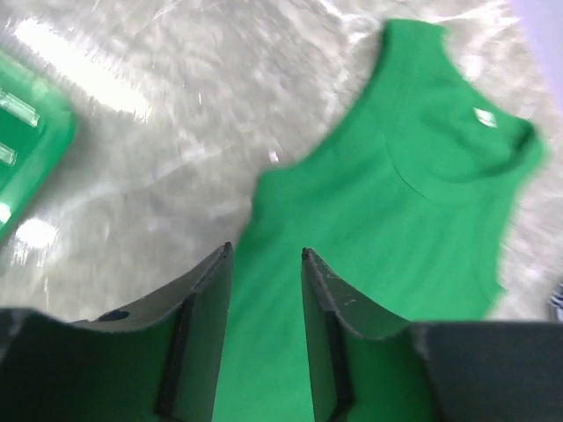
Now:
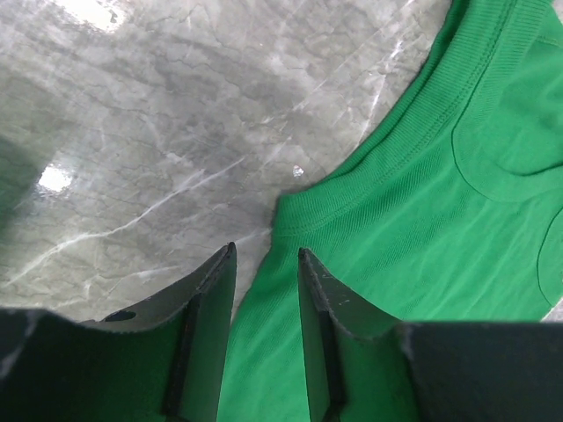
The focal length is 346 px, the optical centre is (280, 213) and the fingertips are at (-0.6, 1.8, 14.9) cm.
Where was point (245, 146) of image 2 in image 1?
[236, 134]
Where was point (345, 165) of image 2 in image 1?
[309, 156]
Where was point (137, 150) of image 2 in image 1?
[158, 128]
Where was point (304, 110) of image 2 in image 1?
[279, 113]
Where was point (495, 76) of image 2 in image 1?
[415, 100]
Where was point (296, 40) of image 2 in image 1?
[273, 63]
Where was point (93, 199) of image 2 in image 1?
[121, 161]
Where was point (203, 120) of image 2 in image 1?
[207, 111]
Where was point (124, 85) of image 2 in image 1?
[154, 82]
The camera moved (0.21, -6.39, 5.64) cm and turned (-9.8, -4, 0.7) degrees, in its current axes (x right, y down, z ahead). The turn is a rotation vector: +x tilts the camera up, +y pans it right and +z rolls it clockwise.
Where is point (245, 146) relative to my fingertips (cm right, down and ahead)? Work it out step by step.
In image 1: (236, 134)
Lens distortion: small
With the camera's turn undone = (236, 134) rotated by (9.8, 4, -0.7) degrees = (257, 70)
Shift in y = 70 - 146 = -76 px
Pixels from centre = 70 - 213 = -143 px
Depth = (focal length * move down - pixels from centre * move ahead) / shift = (346 * (-6.39) - (-143) * 5.64) / (-76) = (-2210.94 - (-806.52)) / (-76) = -1404.42 / (-76) = 18.5 cm
Right of the camera = (x - centre x) * depth / focal length = (245 - 280) * 18.5 / 346 = -1.9 cm
Down from the camera = (y - centre y) * depth / focal length = (146 - 213) * 18.5 / 346 = -3.6 cm
From the fingertips = (right, down, depth) - fingertips = (-1.9, -3.6, 18.5) - (-0.6, 1.8, 14.9) = (-1.3, -5.4, 3.6) cm
Between the fingers? no
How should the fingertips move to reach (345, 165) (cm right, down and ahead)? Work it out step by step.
In image 1: (309, 156)
Lens distortion: small
With the camera's turn undone = (309, 156) rotated by (9.8, 4, -0.7) degrees = (334, 91)
Shift in y = 91 - 165 = -74 px
Pixels from centre = 91 - 213 = -122 px
Depth = (focal length * move down - pixels from centre * move ahead) / shift = (346 * (-6.39) - (-122) * 5.64) / (-74) = (-2210.94 - (-688.08)) / (-74) = -1522.86 / (-74) = 20.6 cm
Right of the camera = (x - centre x) * depth / focal length = (345 - 280) * 20.6 / 346 = 3.9 cm
Down from the camera = (y - centre y) * depth / focal length = (165 - 213) * 20.6 / 346 = -2.9 cm
From the fingertips = (right, down, depth) - fingertips = (3.9, -2.9, 20.6) - (-0.6, 1.8, 14.9) = (4.5, -4.7, 5.7) cm
Between the fingers? no
